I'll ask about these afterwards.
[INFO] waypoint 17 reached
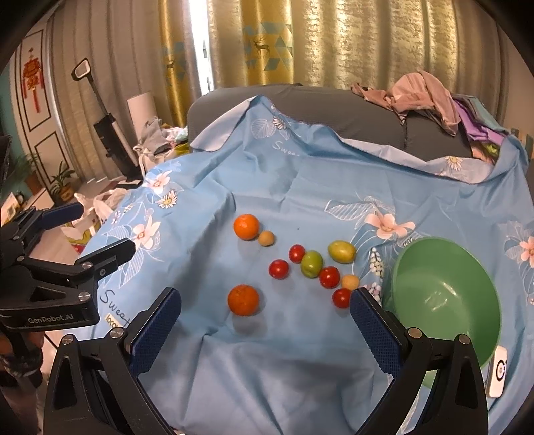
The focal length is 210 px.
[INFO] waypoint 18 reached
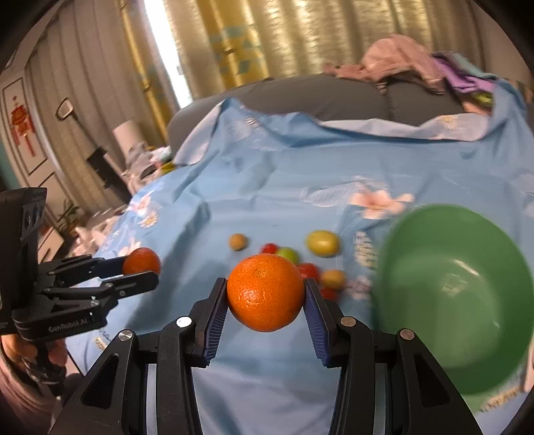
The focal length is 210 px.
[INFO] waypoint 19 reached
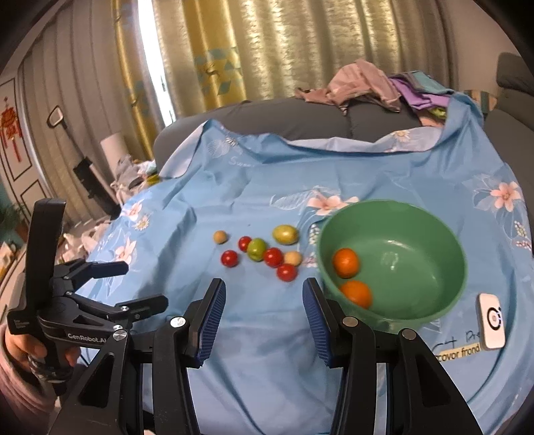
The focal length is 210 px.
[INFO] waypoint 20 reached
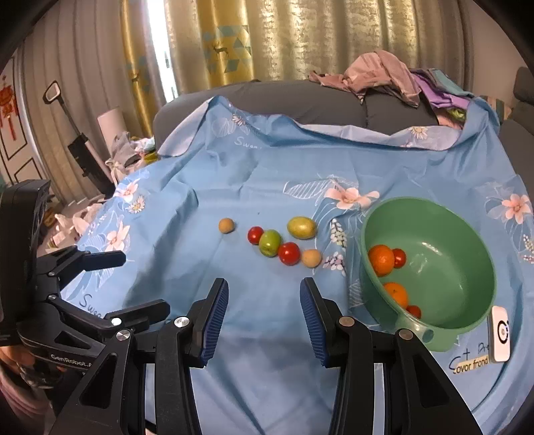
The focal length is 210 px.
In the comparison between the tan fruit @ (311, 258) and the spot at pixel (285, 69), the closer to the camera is the tan fruit @ (311, 258).
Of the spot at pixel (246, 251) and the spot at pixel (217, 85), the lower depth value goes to the spot at pixel (246, 251).
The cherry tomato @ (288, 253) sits 0.273 m from the camera.
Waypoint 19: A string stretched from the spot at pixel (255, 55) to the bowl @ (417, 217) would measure 1.051 m.
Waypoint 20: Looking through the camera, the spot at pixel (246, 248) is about 0.318 m away.
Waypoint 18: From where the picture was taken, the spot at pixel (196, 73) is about 0.790 m away.
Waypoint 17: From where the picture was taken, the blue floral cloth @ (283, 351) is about 0.195 m away.
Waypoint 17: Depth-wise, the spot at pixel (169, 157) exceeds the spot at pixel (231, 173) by 0.179 m.
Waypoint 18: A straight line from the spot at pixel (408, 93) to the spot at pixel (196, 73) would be 0.956 m long.
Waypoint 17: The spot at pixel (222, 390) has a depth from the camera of 0.174 m.
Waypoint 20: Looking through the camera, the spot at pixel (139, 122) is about 1.018 m away.
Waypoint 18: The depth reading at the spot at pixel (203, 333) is 0.069 m.
